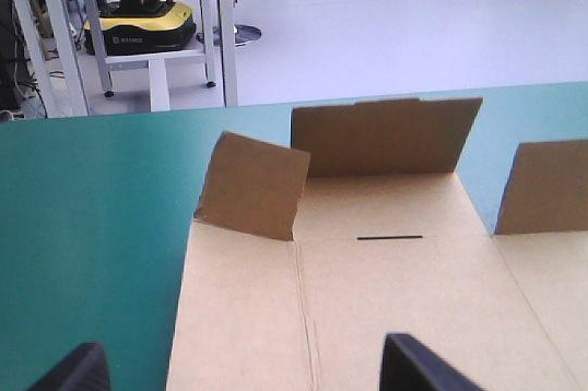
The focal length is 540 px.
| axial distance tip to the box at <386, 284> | 31.2 cm |
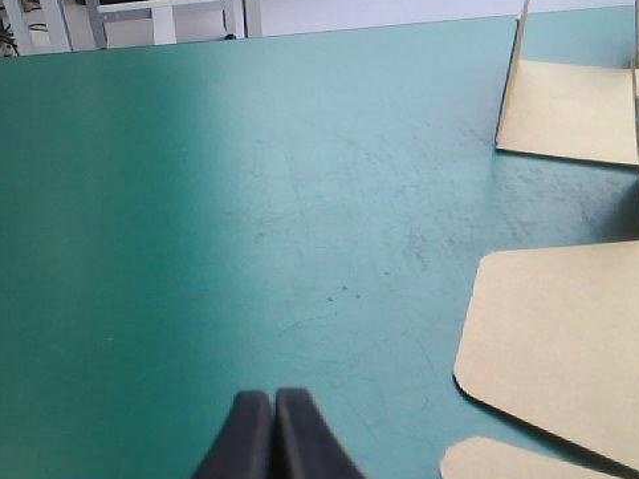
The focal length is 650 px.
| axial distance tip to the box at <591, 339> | 21.6 cm |
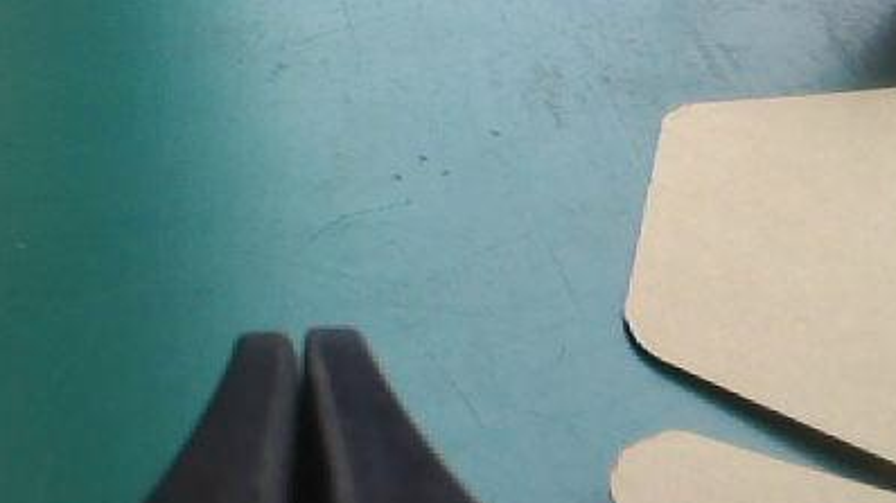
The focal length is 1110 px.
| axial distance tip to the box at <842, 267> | 20.6 cm |
